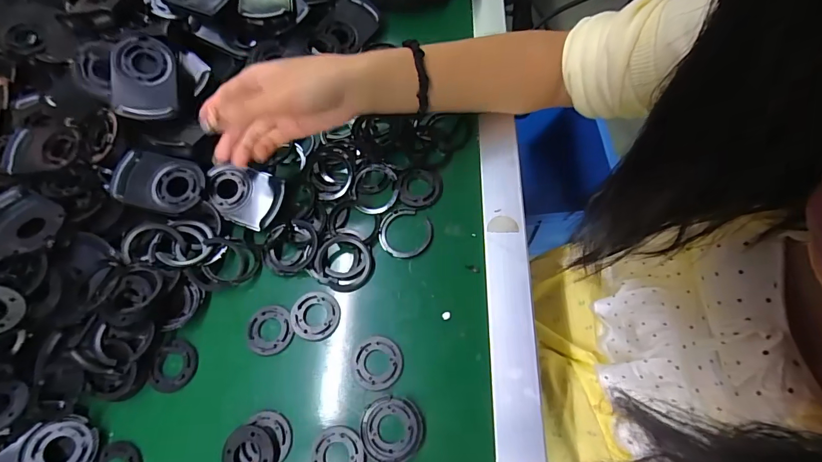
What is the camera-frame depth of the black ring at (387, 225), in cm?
39.1
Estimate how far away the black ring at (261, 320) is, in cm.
36.4
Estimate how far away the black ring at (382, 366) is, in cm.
34.5
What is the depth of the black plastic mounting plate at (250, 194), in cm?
40.4
